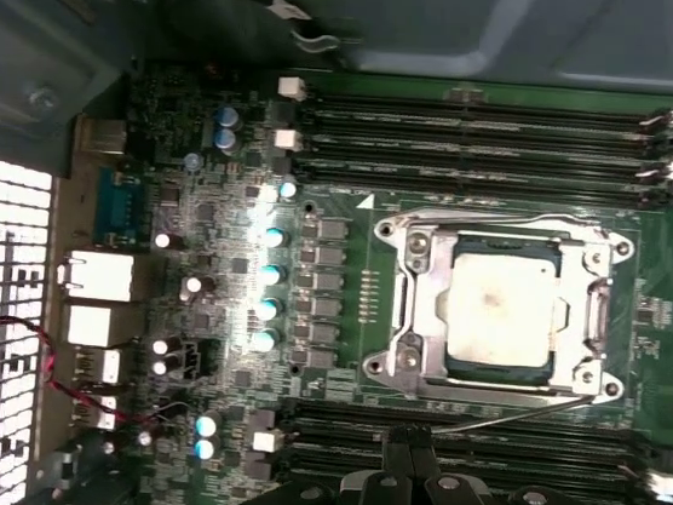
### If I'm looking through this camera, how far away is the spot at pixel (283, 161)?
The depth is 7.1 in.

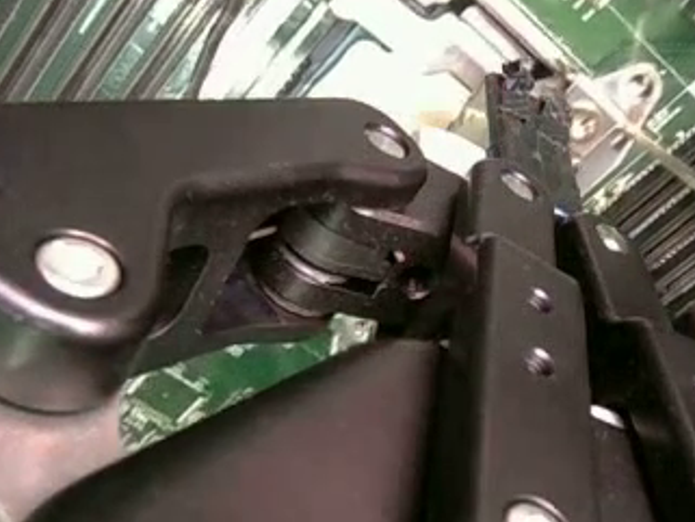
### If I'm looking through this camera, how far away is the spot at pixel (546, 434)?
The depth is 3.1 in.

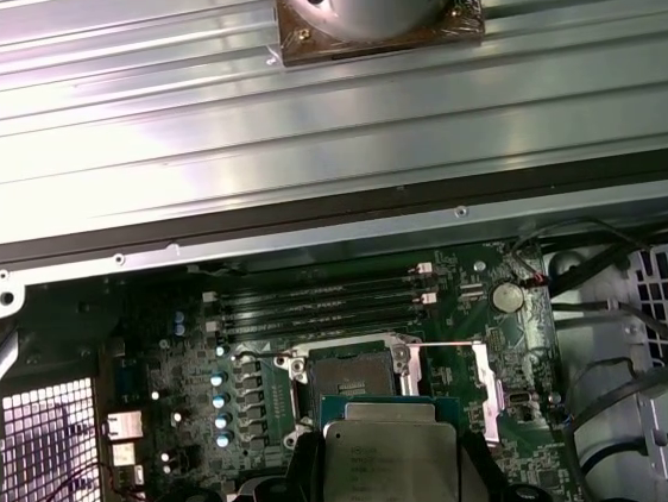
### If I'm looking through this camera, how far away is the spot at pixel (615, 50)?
The depth is 14.2 in.

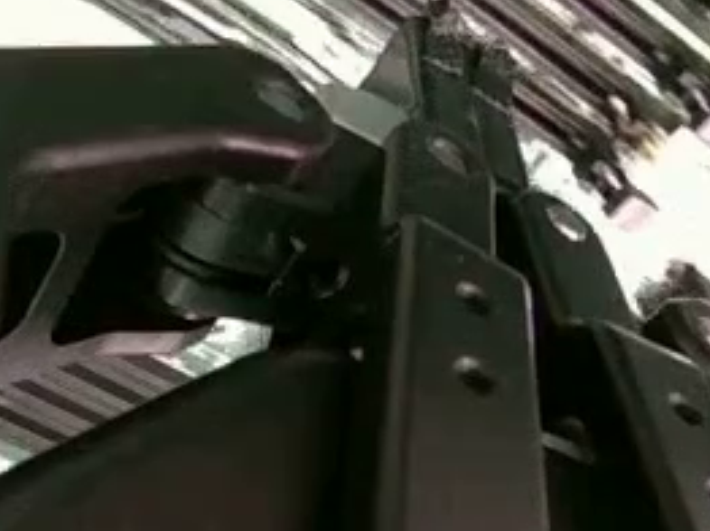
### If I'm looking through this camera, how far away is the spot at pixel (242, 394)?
The depth is 3.5 in.

